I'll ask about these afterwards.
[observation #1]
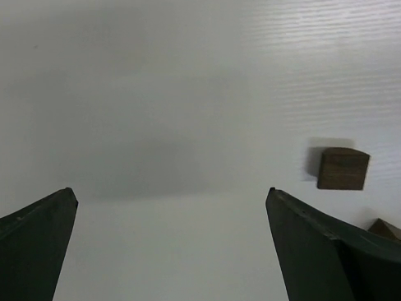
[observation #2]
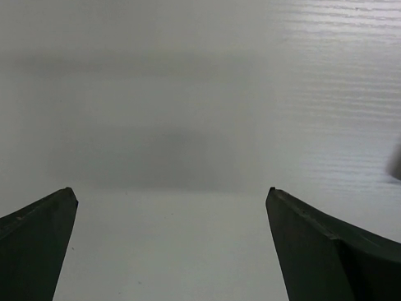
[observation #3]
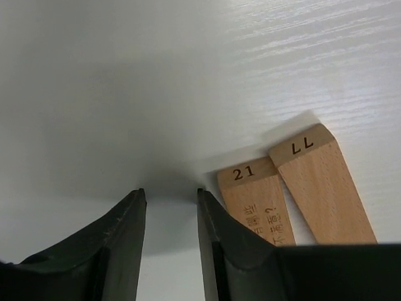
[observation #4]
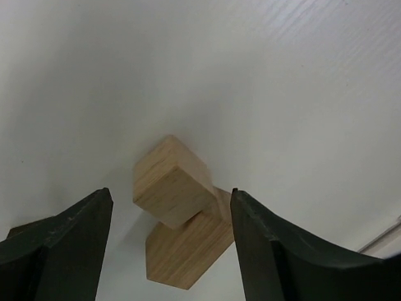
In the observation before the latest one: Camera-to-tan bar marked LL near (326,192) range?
13.6 cm.
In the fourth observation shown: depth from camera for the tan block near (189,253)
17.7 cm.
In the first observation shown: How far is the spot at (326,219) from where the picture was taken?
10.3 cm.
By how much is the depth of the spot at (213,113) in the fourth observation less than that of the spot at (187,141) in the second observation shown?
6.8 cm.
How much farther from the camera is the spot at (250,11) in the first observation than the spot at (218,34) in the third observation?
11.4 cm.
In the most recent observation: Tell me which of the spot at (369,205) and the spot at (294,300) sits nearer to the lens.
The spot at (294,300).
